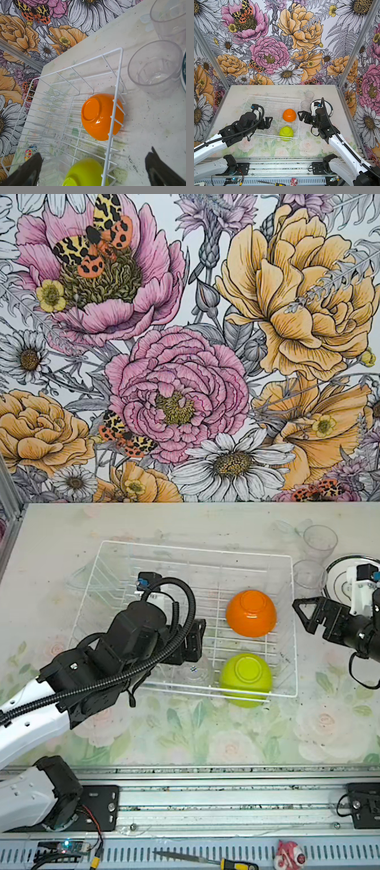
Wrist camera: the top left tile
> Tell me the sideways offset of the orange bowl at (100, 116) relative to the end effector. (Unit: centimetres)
1.8 cm to the right
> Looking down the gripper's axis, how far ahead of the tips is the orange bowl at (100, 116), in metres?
0.124 m
